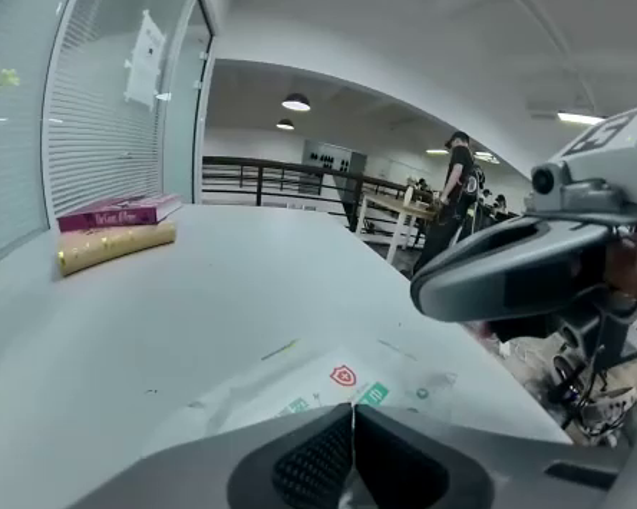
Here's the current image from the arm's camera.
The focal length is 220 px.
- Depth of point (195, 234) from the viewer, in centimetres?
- 47.0 cm
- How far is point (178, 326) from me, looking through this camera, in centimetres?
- 20.2 cm
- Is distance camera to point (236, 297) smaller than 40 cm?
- yes
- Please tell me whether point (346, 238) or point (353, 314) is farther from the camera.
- point (346, 238)
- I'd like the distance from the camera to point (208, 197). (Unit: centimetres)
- 312.6 cm
